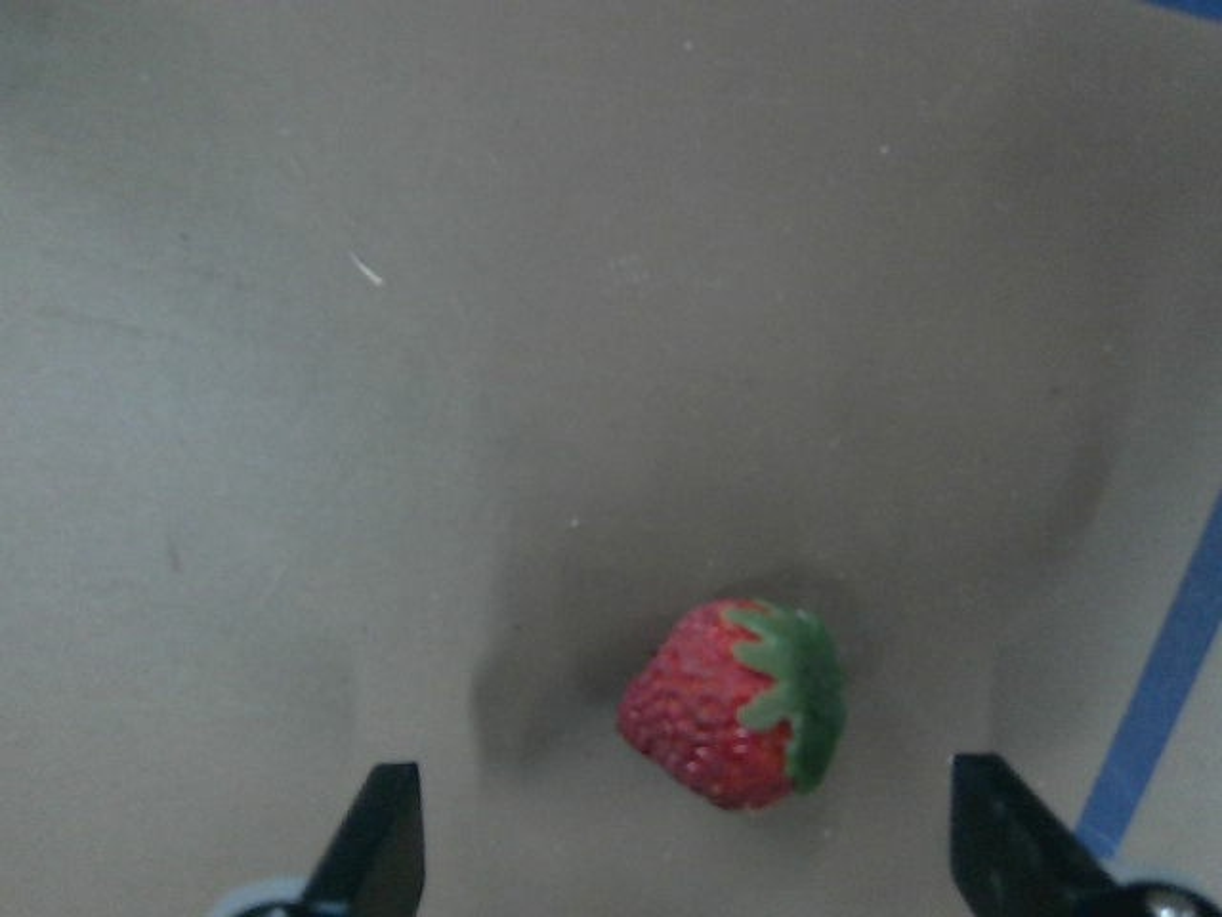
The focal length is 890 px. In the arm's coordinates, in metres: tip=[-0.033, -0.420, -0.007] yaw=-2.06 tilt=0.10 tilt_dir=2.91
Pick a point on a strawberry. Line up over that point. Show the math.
Strawberry: pixel (736, 705)
Spot straight below the gripper: (680, 776)
Offset right in the image ≈ 0.005 m
Offset up in the image ≈ 0.029 m
Image right, in the arm's axes = (cos(yaw), sin(yaw)) = (cos(-2.06), sin(-2.06)) = (-0.470, -0.883)
Image up, in the arm's axes = (-sin(yaw), cos(yaw)) = (0.883, -0.470)
Move = offset right × image right + offset up × image up = 0.005 × (-0.470, -0.883) + 0.029 × (0.883, -0.470) = (0.023, -0.018) m
Target = tip + move = (-0.033, -0.420) + (0.023, -0.018) = (-0.010, -0.438) m
Length of the move = √(0.023² + (-0.018)²) = 0.029 m
Already lined up (within 0.02 m)? 0.029 ≥ 0.02, so no
